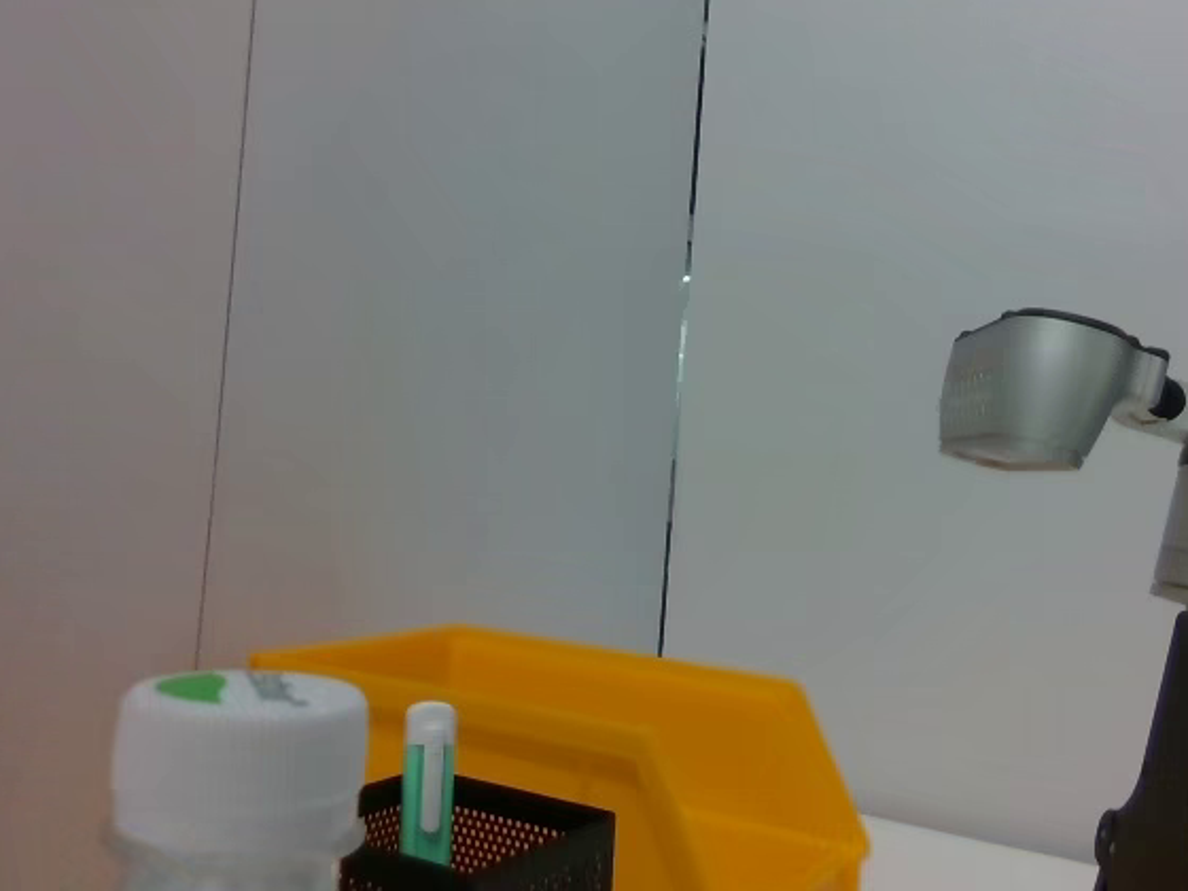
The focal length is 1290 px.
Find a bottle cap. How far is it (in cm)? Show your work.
Pixel: (236, 732)
Edges: (113, 761), (363, 764)
Size in the image = sqrt((363 - 113)**2 + (764 - 761)**2) = 250 px
Physical size ~ 3.0 cm
Depth = focal length * physical size / size in the image = 1290 * 3.0 / 250 = 15.5 cm
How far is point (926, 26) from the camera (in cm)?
83.7
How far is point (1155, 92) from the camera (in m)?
0.77
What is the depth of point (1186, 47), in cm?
76.1
